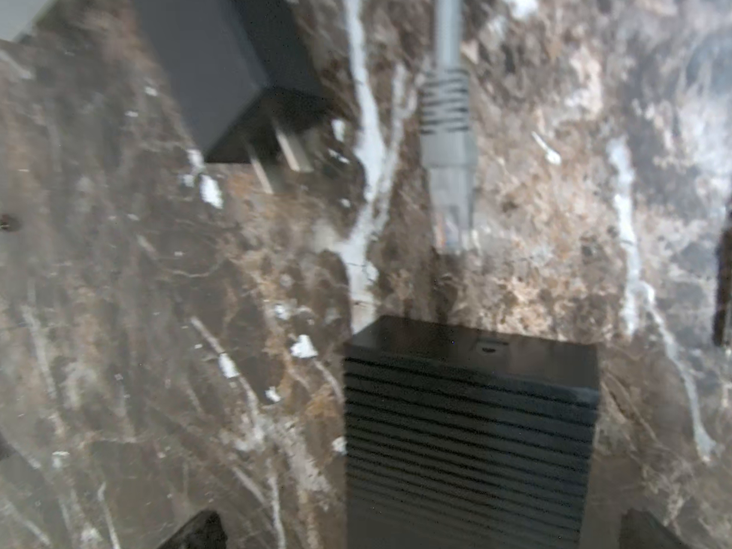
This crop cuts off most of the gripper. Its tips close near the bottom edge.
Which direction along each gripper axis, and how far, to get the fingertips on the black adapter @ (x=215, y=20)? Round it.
5cm left; 10cm up; 6cm forward
